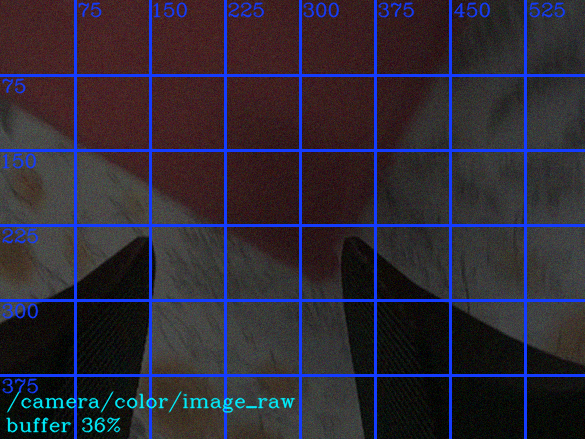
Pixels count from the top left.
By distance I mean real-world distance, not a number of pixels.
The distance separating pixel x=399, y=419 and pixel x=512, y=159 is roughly 11.5 cm.
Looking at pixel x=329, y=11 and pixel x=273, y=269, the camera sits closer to pixel x=329, y=11.
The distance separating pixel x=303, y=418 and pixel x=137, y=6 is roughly 16.8 cm.
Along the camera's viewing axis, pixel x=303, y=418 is 24.2 cm out.
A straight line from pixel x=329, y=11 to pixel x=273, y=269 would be 9.5 cm long.
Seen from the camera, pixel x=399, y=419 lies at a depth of 9.2 cm.
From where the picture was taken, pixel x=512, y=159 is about 18.4 cm away.
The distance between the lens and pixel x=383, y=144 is 19.5 cm.
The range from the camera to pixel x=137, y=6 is 20.3 cm.
